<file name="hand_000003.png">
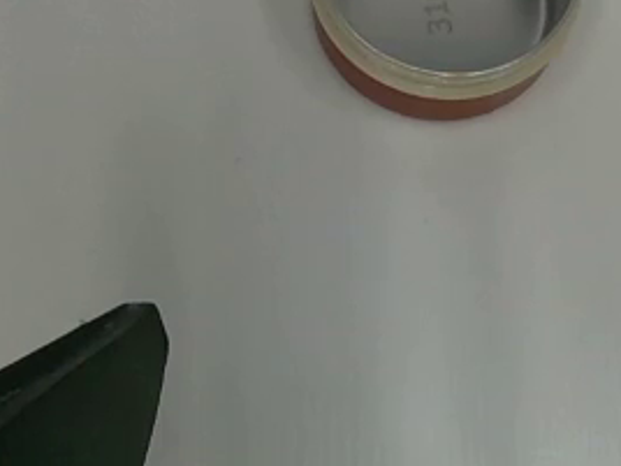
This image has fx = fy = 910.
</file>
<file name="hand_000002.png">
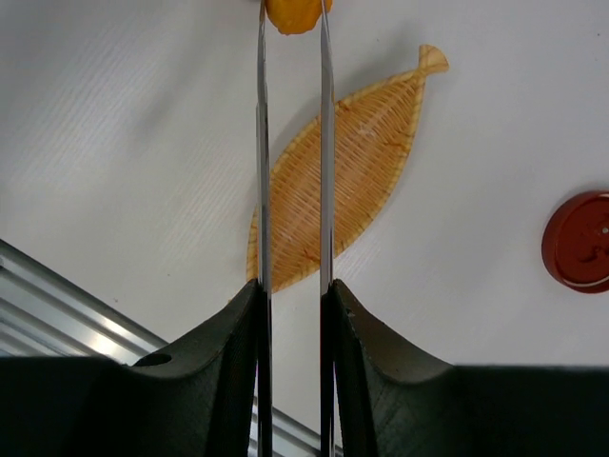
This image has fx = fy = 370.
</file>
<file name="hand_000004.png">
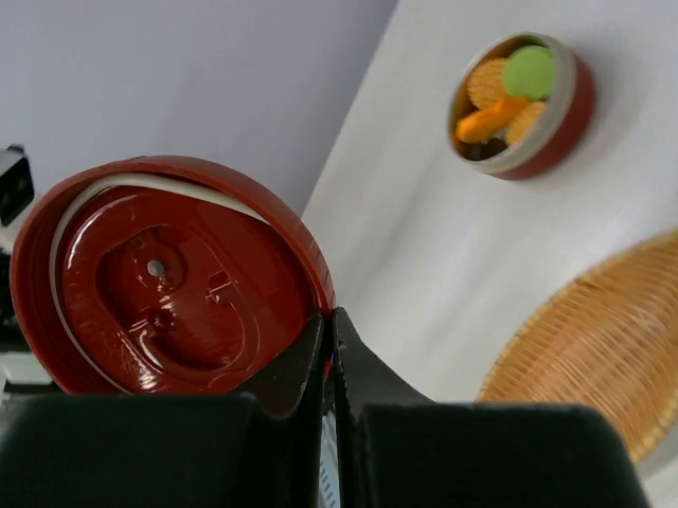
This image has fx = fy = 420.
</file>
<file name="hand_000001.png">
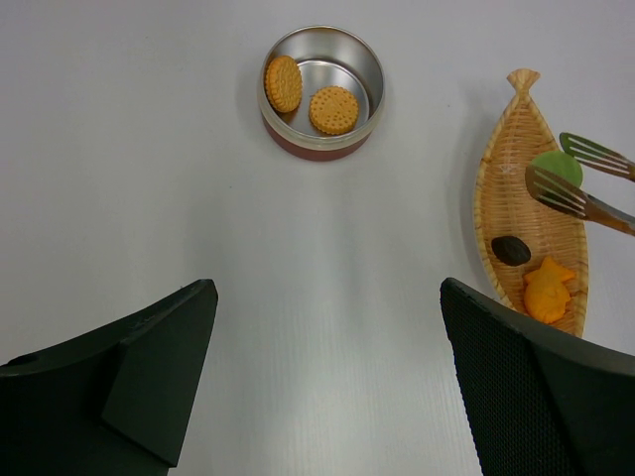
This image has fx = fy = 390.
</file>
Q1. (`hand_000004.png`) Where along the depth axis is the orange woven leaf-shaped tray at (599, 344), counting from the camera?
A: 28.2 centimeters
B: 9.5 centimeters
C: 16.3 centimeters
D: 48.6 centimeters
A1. A: 28.2 centimeters

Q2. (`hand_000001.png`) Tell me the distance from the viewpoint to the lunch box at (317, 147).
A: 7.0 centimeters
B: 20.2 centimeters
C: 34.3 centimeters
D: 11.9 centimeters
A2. C: 34.3 centimeters

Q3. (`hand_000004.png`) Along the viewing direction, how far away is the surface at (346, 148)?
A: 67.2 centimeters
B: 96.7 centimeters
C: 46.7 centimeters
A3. A: 67.2 centimeters

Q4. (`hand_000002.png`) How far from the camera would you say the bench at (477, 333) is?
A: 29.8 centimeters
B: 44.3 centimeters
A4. B: 44.3 centimeters

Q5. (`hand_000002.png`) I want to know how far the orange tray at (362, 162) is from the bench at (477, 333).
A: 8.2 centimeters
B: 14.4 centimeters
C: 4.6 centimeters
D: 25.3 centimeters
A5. D: 25.3 centimeters

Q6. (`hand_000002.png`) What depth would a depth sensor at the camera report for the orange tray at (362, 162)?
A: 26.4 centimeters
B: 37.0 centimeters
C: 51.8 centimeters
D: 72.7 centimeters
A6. B: 37.0 centimeters

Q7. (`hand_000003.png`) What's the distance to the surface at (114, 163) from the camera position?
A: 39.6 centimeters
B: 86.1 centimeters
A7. A: 39.6 centimeters

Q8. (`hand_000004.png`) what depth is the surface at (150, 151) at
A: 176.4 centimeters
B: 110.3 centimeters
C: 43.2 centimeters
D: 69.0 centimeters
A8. D: 69.0 centimeters

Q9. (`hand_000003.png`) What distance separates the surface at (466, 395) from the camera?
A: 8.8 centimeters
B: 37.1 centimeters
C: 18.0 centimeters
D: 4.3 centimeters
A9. B: 37.1 centimeters

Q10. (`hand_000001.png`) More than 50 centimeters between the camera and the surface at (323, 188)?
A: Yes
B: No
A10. B: No

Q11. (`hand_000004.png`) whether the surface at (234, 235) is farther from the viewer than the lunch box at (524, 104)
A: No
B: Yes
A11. A: No

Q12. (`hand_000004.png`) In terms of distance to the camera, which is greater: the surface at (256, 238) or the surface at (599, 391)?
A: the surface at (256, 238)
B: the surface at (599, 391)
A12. B: the surface at (599, 391)

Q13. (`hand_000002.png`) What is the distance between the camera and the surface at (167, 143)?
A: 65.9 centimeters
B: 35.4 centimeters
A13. B: 35.4 centimeters

